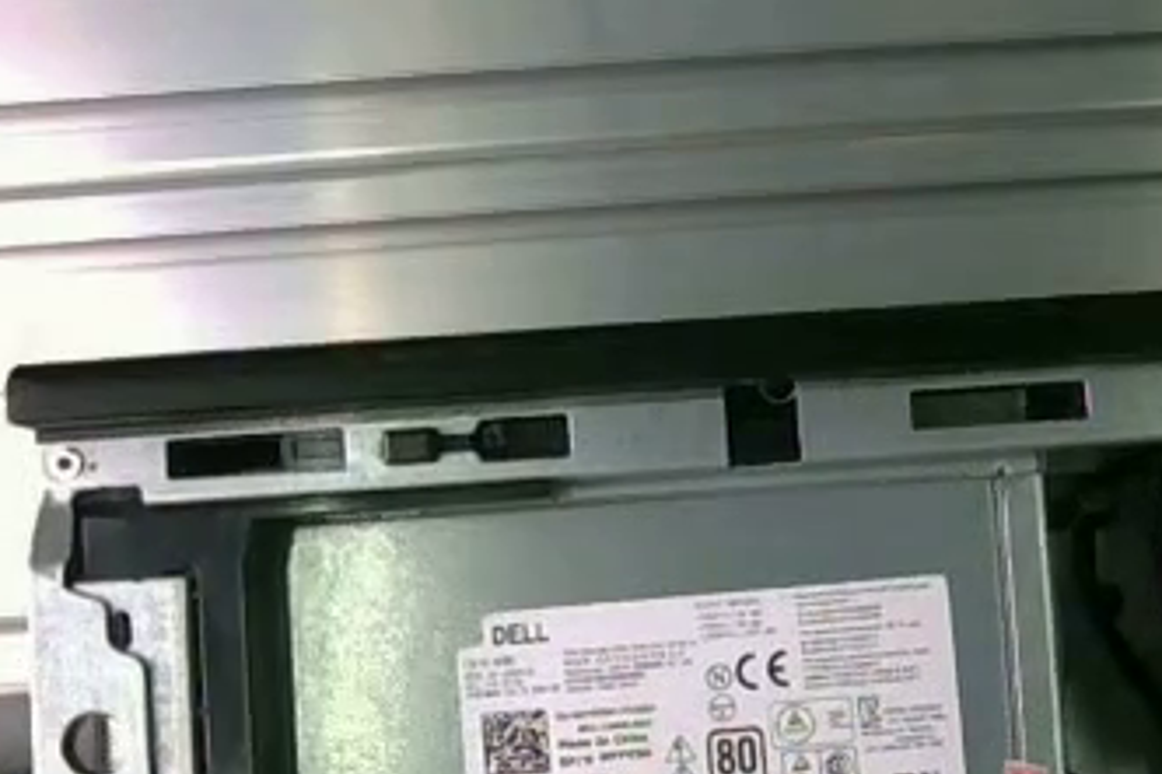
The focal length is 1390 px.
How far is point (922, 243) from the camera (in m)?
0.380
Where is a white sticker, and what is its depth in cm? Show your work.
Position in the image: (705, 730)
Opposite edges: (467, 753), (955, 712)
Size in pixels = √((955 - 467)² + (753 - 712)²) = 490 px
Real size ≈ 7.6 cm
Distance from the camera = focal length · real size / size in pixels = 1390 · 7.6 / 490 = 21.6 cm
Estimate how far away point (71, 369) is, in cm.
20.4
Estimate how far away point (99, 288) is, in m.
0.375
